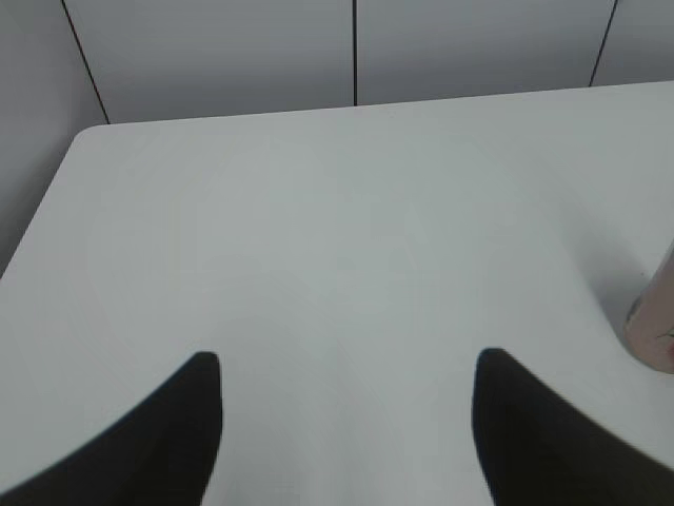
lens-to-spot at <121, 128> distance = 71cm
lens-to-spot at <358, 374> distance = 43cm
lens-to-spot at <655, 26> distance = 76cm
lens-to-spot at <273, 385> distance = 42cm
